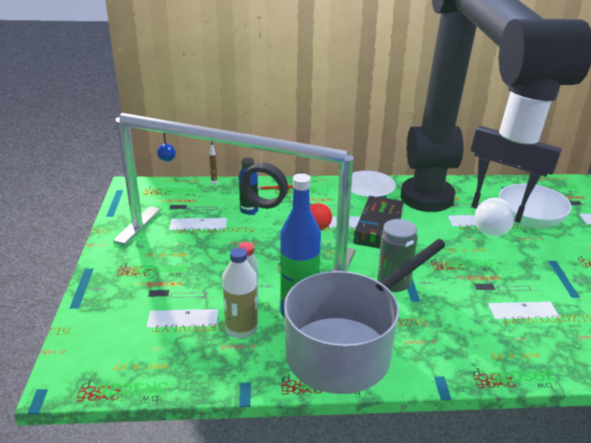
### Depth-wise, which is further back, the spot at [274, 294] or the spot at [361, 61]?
The spot at [361, 61]

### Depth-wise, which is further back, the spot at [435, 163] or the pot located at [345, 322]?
The spot at [435, 163]

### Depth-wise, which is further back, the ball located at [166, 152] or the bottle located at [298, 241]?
The ball

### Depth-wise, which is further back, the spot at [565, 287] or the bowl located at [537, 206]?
The bowl located at [537, 206]

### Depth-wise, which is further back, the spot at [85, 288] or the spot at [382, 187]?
The spot at [382, 187]

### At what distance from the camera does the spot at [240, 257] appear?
About 112 cm

